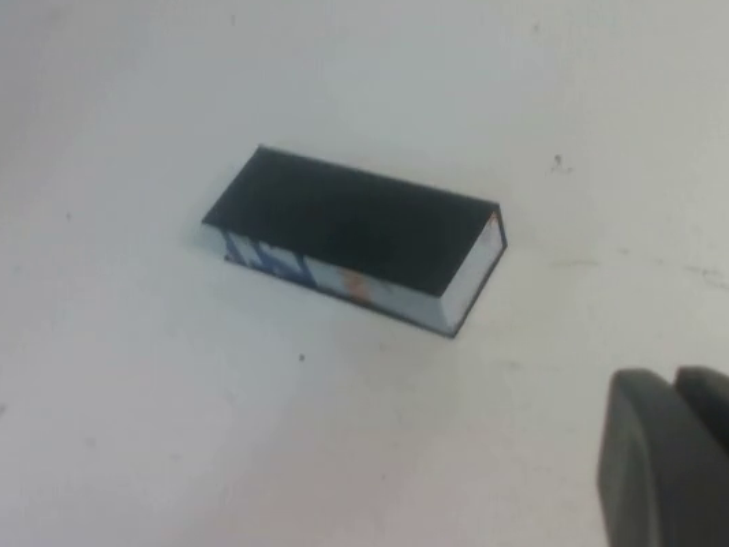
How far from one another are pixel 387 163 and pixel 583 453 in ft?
0.71

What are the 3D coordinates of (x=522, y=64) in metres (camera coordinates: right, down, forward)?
(0.099, -0.131, 0.524)

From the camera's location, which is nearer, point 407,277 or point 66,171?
point 407,277

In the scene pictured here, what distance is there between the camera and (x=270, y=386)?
438 mm

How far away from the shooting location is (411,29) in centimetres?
57.3

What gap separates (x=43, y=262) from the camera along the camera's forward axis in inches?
21.40

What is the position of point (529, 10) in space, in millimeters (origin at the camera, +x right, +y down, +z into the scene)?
(108, -173, 552)

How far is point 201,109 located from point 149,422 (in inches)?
9.53

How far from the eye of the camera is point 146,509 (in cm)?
41.5

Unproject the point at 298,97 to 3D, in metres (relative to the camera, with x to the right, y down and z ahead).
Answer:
(-0.045, -0.120, 0.566)

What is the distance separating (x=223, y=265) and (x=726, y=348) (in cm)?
27.8

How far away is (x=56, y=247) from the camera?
549 millimetres

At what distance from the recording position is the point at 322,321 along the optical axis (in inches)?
17.90

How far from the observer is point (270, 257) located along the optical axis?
1.512ft

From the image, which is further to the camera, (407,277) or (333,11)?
(333,11)

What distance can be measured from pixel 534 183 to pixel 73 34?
43.0cm

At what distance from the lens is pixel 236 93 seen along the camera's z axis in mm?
586

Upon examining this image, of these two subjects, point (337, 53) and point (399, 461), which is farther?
point (337, 53)

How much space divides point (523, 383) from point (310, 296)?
0.13m

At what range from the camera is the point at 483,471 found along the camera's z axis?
379 millimetres

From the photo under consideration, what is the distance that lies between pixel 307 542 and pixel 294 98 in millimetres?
306
